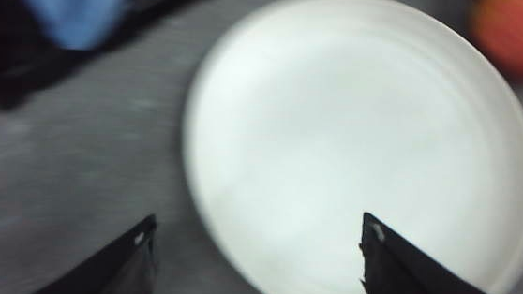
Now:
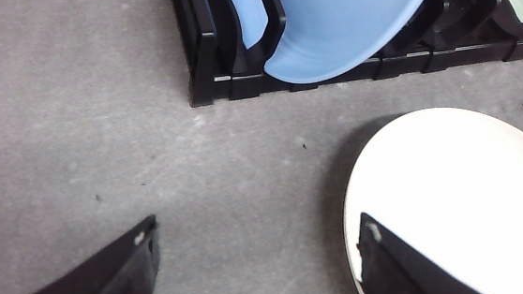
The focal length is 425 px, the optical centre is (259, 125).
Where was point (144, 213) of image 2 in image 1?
out of view
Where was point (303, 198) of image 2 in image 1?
[150, 166]
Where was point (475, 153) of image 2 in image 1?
[331, 38]
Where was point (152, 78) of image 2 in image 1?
out of view
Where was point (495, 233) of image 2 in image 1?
[369, 120]
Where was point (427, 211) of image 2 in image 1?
[290, 125]
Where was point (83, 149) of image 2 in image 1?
out of view
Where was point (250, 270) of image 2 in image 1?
hidden
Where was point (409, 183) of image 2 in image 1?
[263, 103]
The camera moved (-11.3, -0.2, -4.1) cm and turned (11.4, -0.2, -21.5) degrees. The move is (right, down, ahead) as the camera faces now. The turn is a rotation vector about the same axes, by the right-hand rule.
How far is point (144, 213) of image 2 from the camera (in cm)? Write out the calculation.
Same point in image 1: out of view, so can't triangulate
Estimated depth ~ 27.3 cm
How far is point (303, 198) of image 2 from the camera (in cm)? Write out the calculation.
Same point in image 1: (150, 166)
Lens distortion: small
Corrected for the turn = (150, 166) rotated by (-11.4, 0.2, 21.5) degrees = (125, 207)
Disparity in x = 125 - 303 = -178 px
Pixels from centre = 125 - 259 = -134 px
Depth = (focal length * move right - pixels from centre * move ahead) / disparity = (425 * (-11.3) - (-134) * (-4.1)) / (-178) = (-4802.5 - 549.4) / (-178) = -5351.9 / (-178) = 30.1 cm
